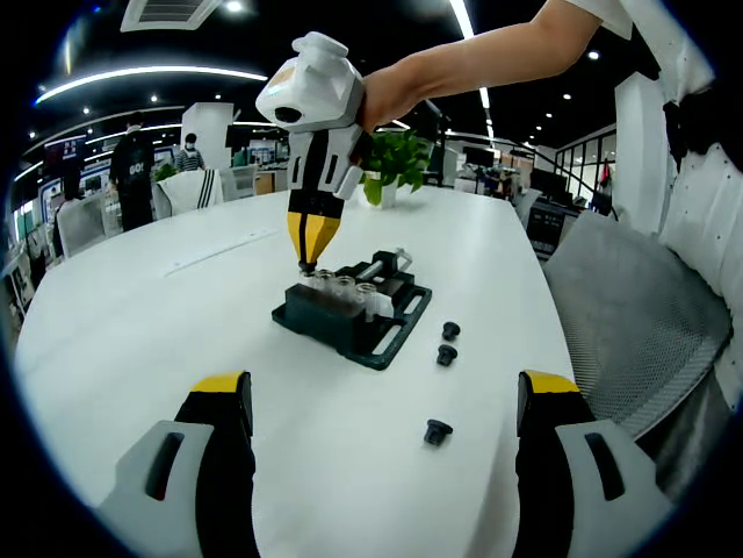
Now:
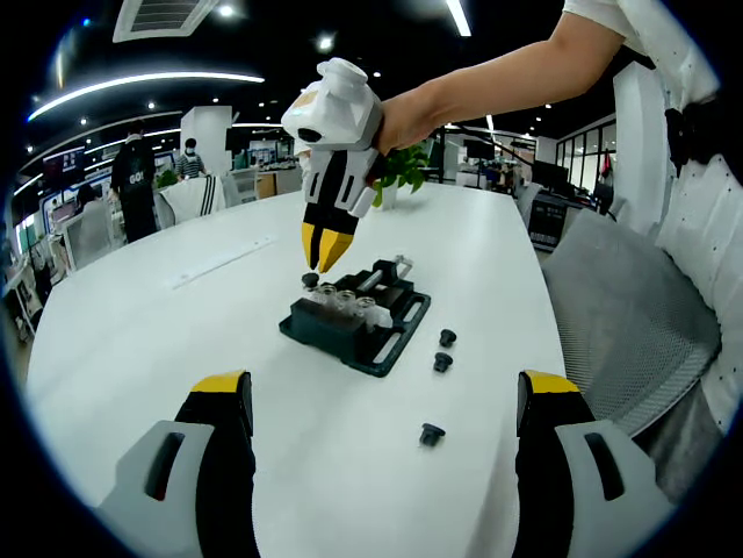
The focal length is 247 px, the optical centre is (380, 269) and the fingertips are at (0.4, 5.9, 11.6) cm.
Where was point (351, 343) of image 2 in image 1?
[349, 331]
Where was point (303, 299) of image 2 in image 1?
[299, 284]
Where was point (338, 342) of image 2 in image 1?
[335, 329]
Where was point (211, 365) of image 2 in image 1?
[203, 352]
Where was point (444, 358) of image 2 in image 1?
[448, 351]
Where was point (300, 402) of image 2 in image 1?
[293, 393]
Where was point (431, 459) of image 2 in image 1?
[436, 457]
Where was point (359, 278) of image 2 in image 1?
[357, 268]
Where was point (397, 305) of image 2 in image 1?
[397, 296]
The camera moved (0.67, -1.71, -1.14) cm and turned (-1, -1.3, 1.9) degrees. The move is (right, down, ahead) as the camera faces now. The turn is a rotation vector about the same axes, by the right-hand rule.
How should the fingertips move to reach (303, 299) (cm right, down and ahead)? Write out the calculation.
In image 1: (299, 284)
Lens distortion: small
Corrected for the turn = (299, 284) rotated by (1, 1.3, -1.9) degrees = (306, 282)
Shift in y = 282 − 299 = -17 px
Pixels from centre = 282 − 269 = 13 px
Depth = (focal length × move down − pixels from centre × move ahead) ÷ shift = (247 × (-1.71) − 13 × (-1.14)) ÷ (-17) = (-422.37 − (-14.82)) ÷ (-17) = -407.55 ÷ (-17) = 24.0 cm
Right of the camera ≈ -7.7 cm
Down from the camera ≈ 3.0 cm
Offset = (right, down, depth) − fingertips = (-7.7, 3.0, 24.0) − (0.4, 5.9, 11.6) = (-8.1, -2.9, 12.4) cm
Would the fingertips close on that exact spot? no
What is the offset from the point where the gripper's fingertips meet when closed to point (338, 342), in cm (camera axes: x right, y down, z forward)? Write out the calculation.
In image 1: (335, 329)
Lens distortion: too large to triangulate
Estimated depth ≈ 21.6 cm
Right of the camera ≈ -3.8 cm
Down from the camera ≈ 6.6 cm
Offset = (right, down, depth) − fingertips = (-3.8, 6.6, 21.6) − (0.4, 5.9, 11.6) = (-4.2, 0.7, 10.0) cm
Would the fingertips close on that exact spot? no
